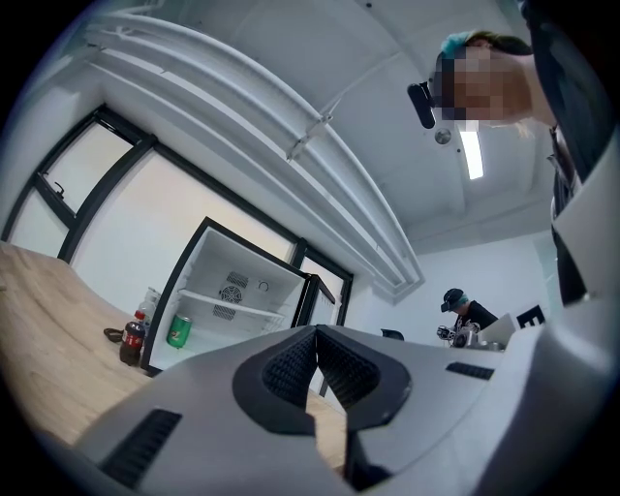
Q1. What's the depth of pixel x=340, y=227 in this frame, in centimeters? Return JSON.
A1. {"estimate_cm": 148.8}

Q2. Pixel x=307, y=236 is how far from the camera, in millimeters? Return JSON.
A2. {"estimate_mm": 1427}

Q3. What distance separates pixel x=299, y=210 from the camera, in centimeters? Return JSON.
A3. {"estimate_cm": 117.2}

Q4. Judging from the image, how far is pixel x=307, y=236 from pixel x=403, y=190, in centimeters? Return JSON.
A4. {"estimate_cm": 192.3}

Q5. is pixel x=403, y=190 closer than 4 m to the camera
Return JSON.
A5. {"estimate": true}

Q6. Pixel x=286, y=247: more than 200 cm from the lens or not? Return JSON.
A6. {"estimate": false}

